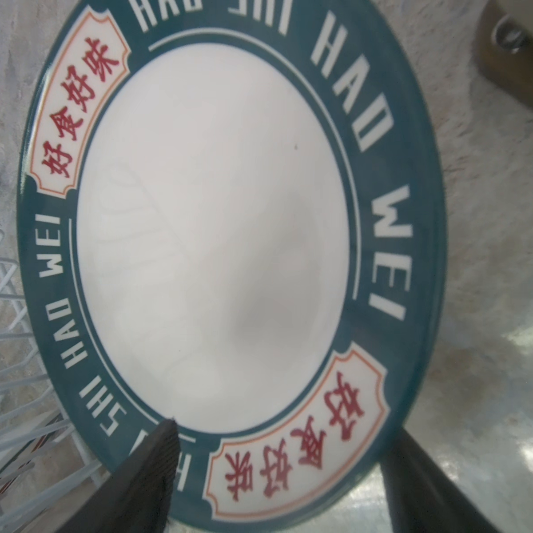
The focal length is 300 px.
**Question:** how far forward along the gripper's pointing direction is the green-rimmed lettered plate at (211,231) relative to the finger tips
In centimetres, please.
**Answer:** Only counting the approach direction, the green-rimmed lettered plate at (211,231) is forward of the fingertip plane by 5.8 cm.

**Question:** Looking at the gripper, is the green-rimmed lettered plate at (211,231) off to its left or its right?
**Answer:** In this image, the green-rimmed lettered plate at (211,231) sits on the gripper's left.

**Question:** Tell me the up/down offset of the green-rimmed lettered plate at (211,231) relative to the end effector's line of sight in the wrist image. In centimetres, please.
**Answer:** In the gripper's frame, the green-rimmed lettered plate at (211,231) sits relative to its pointing line, up or down, at 4.3 cm up.

